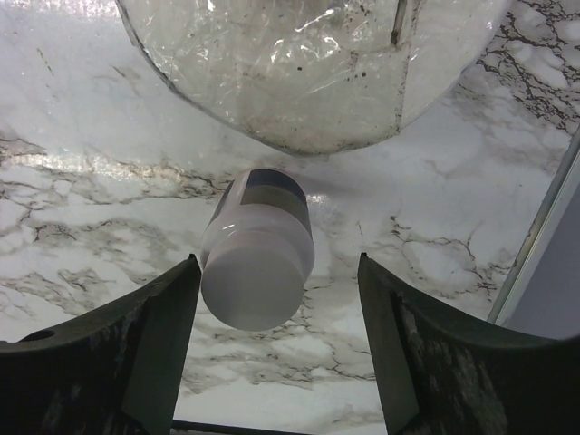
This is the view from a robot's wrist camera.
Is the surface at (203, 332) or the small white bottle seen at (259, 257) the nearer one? the small white bottle seen at (259, 257)
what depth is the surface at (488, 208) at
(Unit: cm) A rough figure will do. approx. 22 cm
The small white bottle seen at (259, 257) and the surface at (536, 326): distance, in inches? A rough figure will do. approx. 9 in
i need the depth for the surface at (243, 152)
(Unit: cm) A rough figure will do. approx. 20 cm
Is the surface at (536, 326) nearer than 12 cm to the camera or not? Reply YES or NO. NO
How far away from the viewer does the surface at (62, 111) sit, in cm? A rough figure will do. approx. 19 cm
